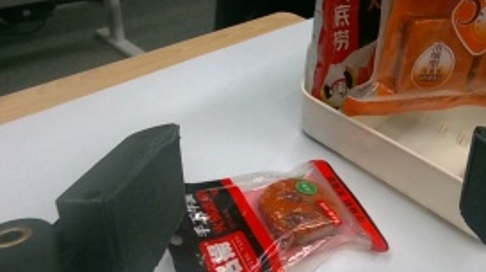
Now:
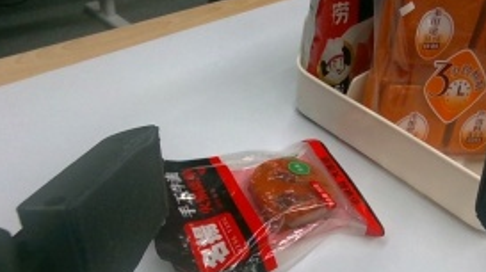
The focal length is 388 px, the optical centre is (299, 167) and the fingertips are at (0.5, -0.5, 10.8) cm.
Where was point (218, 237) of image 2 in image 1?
[232, 254]
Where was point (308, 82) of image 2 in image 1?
[313, 105]
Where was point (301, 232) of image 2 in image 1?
[310, 248]
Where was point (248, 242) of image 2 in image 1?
[260, 259]
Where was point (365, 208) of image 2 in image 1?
[370, 225]
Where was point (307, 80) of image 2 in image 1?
[311, 103]
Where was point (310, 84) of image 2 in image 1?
[315, 107]
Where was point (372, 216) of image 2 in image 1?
[377, 231]
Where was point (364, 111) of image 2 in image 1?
[367, 130]
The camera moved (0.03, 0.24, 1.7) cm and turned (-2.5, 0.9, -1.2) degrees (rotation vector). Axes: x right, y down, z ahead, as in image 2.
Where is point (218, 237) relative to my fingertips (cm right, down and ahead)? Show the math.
Same point in image 1: (232, 254)
Lens distortion: small
With the camera's turn undone = (232, 254) rotated by (2.5, -0.9, 1.2) degrees = (225, 235)
Parallax in x = 225 - 218 = 7 px, too small to triangulate
Depth ≈ 24.4 cm
Right of the camera = (x - centre x) * depth / focal length = (218 - 299) * 24.4 / 388 = -5.1 cm
Down from the camera = (y - centre y) * depth / focal length = (237 - 167) * 24.4 / 388 = 4.4 cm
Offset = (right, down, depth) - fingertips = (-5.1, 4.4, 24.4) - (0.5, -0.5, 10.8) = (-5.6, 4.9, 13.6) cm
Would the fingertips close on that exact spot? no
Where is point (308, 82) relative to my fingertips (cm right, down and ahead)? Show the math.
Same point in image 1: (313, 105)
Lens distortion: small
With the camera's turn undone = (313, 105) rotated by (2.5, -0.9, 1.2) degrees = (308, 88)
Parallax in y = 88 - 82 = 6 px, too small to triangulate
Depth ≈ 33.4 cm
Right of the camera = (x - centre x) * depth / focal length = (308 - 299) * 33.4 / 388 = 0.8 cm
Down from the camera = (y - centre y) * depth / focal length = (82 - 167) * 33.4 / 388 = -7.3 cm
Offset = (right, down, depth) - fingertips = (0.8, -7.3, 33.4) - (0.5, -0.5, 10.8) = (0.3, -6.8, 22.6) cm
Would the fingertips close on that exact spot? no
